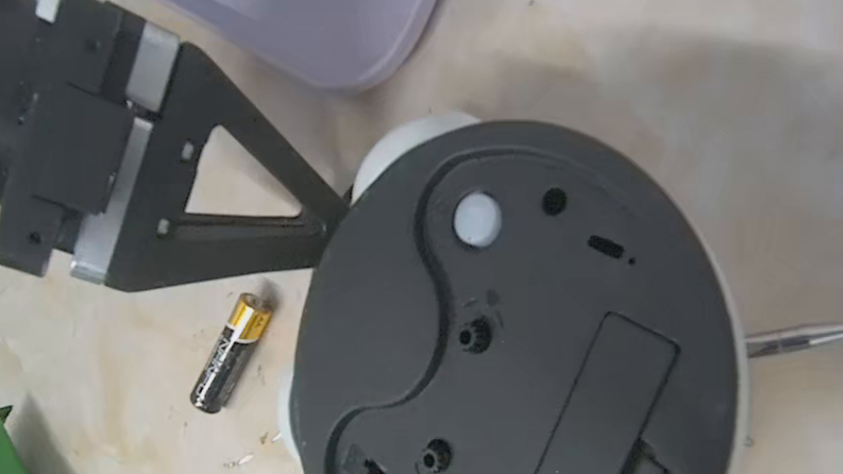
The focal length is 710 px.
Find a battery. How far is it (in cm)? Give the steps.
Position in the image: (246, 327)
Endpoints: (203, 411), (259, 298)
Size in the image = √((259 - 203)² + (411 - 298)²) = 126 px
Real size ≈ 5.1 cm
Distance from the camera = focal length · real size / size in the image = 710 · 5.1 / 126 = 28.7 cm
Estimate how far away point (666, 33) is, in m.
0.199
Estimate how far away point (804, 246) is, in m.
0.176
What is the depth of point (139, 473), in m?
0.327
